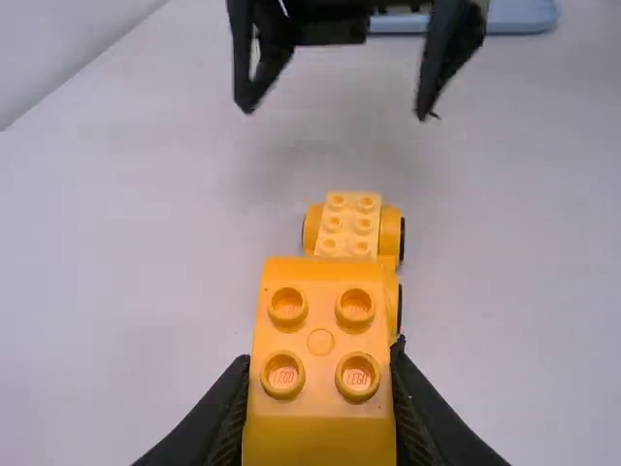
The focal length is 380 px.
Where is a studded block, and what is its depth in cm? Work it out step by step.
Location: (322, 336)
Opposite edges: (251, 361), (389, 361)
Size in the image = 389 - 251 = 138 px
True size ≈ 3.2 cm
Depth = focal length × true size / size in the image = 380 × 3.2 / 138 = 8.8 cm
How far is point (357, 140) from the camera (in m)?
0.322
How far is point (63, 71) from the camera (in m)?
0.475
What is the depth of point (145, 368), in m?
0.204
